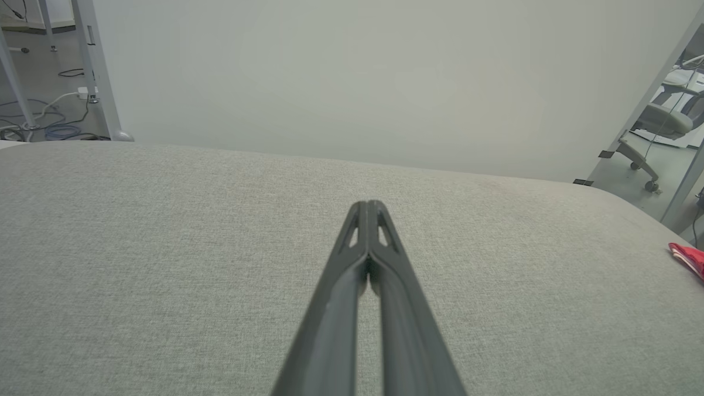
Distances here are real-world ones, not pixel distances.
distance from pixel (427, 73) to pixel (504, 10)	0.178 metres
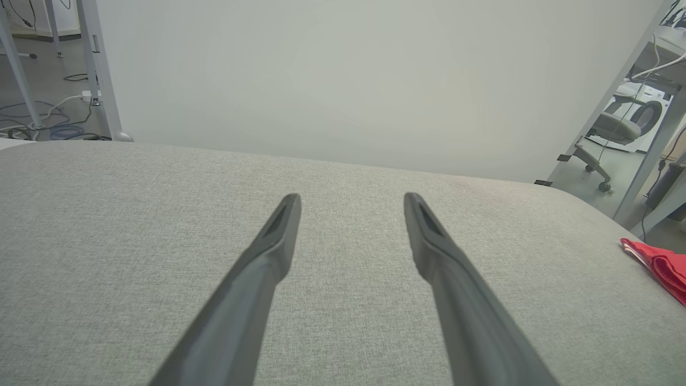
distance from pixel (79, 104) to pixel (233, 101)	1.251 metres
